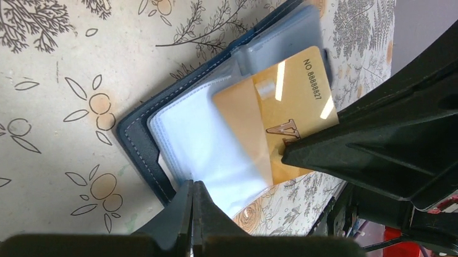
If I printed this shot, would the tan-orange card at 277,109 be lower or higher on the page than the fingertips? higher
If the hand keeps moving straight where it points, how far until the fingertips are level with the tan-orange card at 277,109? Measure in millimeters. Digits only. 25
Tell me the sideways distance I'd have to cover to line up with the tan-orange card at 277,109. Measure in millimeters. right: 44
